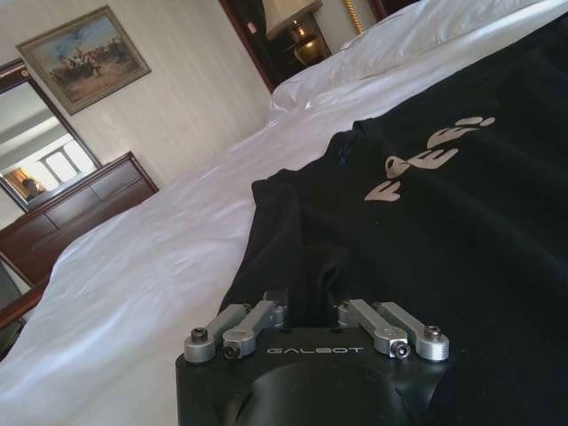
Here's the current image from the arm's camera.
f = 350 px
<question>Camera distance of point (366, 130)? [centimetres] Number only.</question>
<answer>50</answer>
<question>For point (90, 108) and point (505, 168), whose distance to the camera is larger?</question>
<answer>point (90, 108)</answer>
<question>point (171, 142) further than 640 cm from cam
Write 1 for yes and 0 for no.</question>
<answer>0</answer>
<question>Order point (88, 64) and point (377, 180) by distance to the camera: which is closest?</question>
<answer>point (377, 180)</answer>
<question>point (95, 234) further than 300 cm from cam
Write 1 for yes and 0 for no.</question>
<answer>0</answer>
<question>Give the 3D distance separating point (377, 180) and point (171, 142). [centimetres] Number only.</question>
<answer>325</answer>
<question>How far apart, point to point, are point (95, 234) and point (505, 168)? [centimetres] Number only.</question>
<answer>125</answer>
